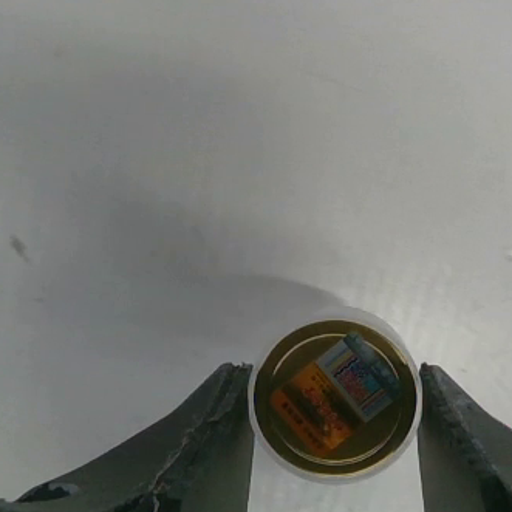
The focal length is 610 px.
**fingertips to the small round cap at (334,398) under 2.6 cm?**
yep

